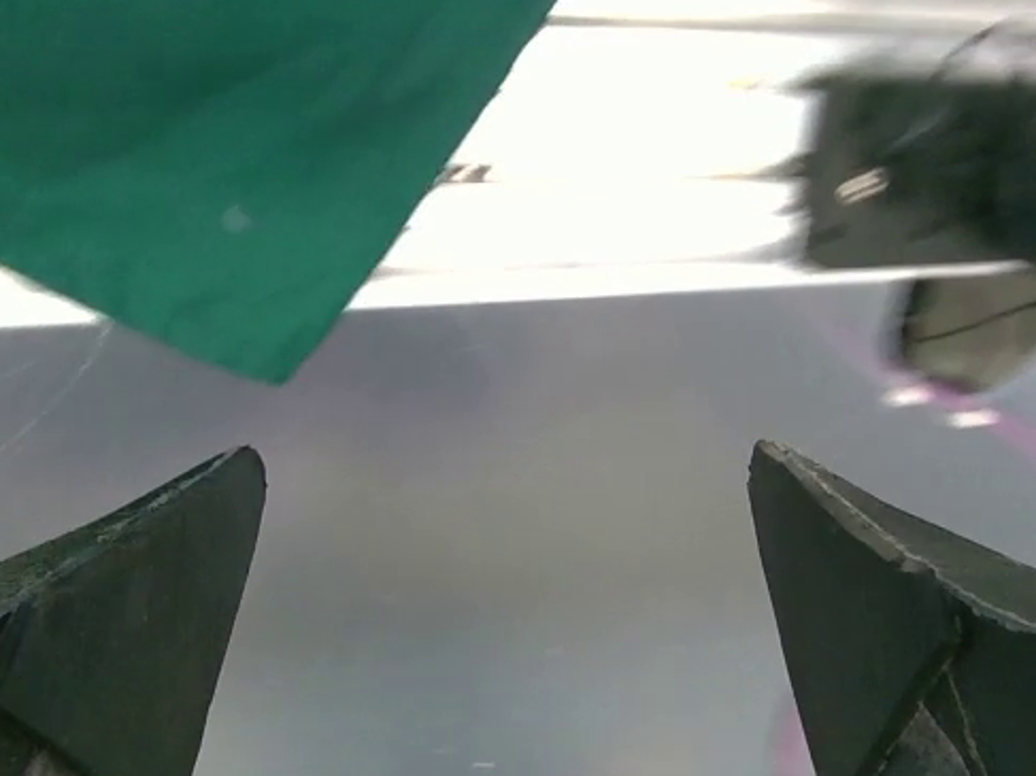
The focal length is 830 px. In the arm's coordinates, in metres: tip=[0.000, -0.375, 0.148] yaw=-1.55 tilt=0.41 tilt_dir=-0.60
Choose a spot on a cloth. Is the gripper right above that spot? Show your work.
Cloth: pixel (181, 52)
Going straight down, the gripper lands at: (418, 201)
Offset right in the image ≈ -0.061 m
Offset up in the image ≈ 0.048 m
Image right, in the arm's axes = (cos(yaw), sin(yaw)) = (cos(-1.55), sin(-1.55)) = (0.021, -1.000)
Image up, in the arm's axes = (-sin(yaw), cos(yaw)) = (1.000, 0.021)
Move = offset right × image right + offset up × image up = -0.061 × (0.021, -1.000) + 0.048 × (1.000, 0.021) = (0.047, 0.062) m
Target = tip + move = (0.000, -0.375) + (0.047, 0.062) = (0.047, -0.313) m
Length of the move = √(0.047² + 0.062²) = 0.078 m
Lined up (within 0.02 m)? 0.078 ≥ 0.02, so no
